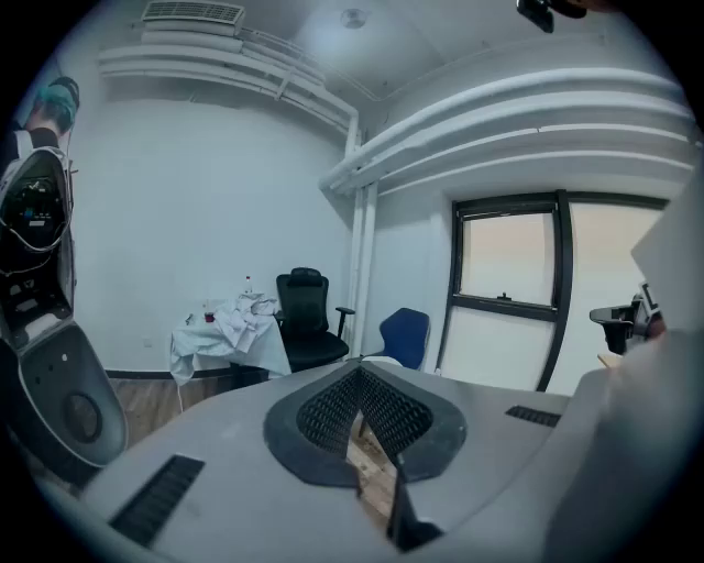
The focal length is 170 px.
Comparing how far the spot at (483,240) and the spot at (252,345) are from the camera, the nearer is the spot at (252,345).
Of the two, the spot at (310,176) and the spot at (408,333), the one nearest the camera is the spot at (408,333).
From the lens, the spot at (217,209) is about 1066 millimetres away.
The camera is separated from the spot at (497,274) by 1079 millimetres.
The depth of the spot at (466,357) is 1206 millimetres.
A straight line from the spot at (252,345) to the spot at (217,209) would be 1107 millimetres long.
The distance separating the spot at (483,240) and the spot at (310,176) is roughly 1754 millimetres.
